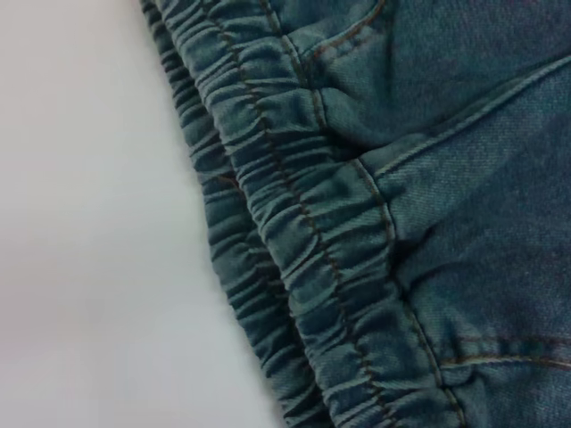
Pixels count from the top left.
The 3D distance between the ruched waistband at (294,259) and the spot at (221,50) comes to 8.8 centimetres.
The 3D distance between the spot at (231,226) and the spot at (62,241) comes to 6.8 centimetres.
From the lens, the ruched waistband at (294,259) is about 19.2 centimetres away.
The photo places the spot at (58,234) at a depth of 21.8 centimetres.
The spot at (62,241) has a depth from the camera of 21.7 centimetres.
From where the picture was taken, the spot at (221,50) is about 21.4 centimetres away.
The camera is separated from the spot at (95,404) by 20.3 centimetres.
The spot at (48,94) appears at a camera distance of 23.0 centimetres.
